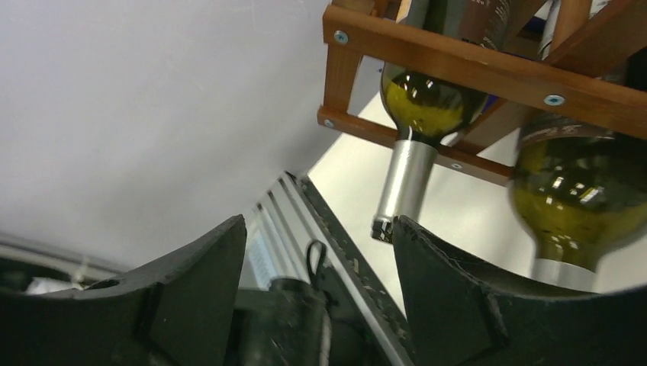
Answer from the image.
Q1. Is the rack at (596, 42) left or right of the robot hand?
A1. right

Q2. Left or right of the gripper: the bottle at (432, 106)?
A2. right

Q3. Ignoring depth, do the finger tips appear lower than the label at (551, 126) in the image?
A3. yes

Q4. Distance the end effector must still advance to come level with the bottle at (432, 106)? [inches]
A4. approximately 3.3 in

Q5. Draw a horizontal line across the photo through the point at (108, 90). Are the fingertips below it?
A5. yes

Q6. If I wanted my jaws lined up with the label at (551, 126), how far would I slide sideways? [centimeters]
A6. 13.0 cm to the right

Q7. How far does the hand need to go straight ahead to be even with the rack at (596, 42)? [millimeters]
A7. approximately 41 mm

